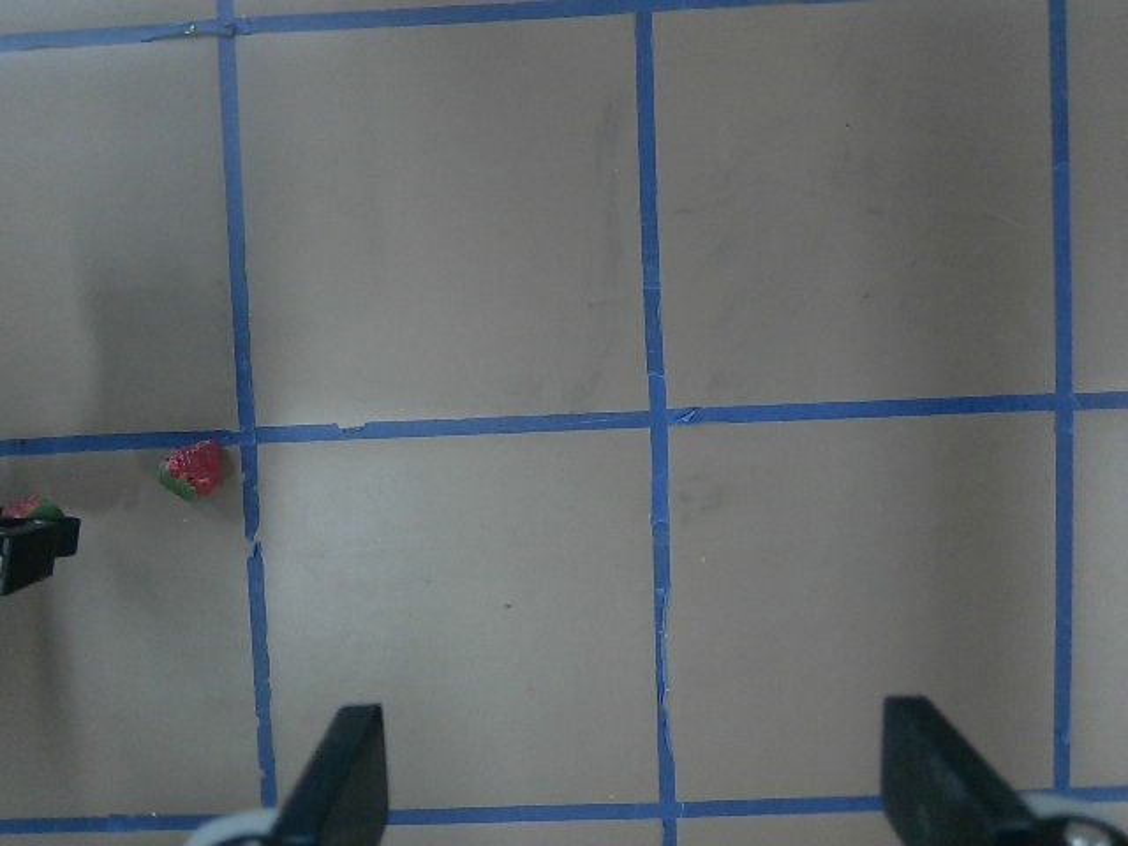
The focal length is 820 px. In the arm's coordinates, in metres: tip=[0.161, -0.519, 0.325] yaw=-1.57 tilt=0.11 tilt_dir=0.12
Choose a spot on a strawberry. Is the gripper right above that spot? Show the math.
Strawberry: pixel (194, 467)
Spot straight below the gripper: (601, 525)
Offset right in the image ≈ -0.227 m
Offset up in the image ≈ 0.041 m
Image right, in the arm's axes = (cos(yaw), sin(yaw)) = (cos(-1.57), sin(-1.57)) = (0.001, -1.000)
Image up, in the arm's axes = (-sin(yaw), cos(yaw)) = (1.000, 0.001)
Move = offset right × image right + offset up × image up = -0.227 × (0.001, -1.000) + 0.041 × (1.000, 0.001) = (0.041, 0.227) m
Goal = tip + move = (0.161, -0.519) + (0.041, 0.227) = (0.202, -0.292) m
Length of the move = √(0.041² + 0.227²) = 0.231 m
Lined up (within 0.02 m)? 0.231 ≥ 0.02, so no
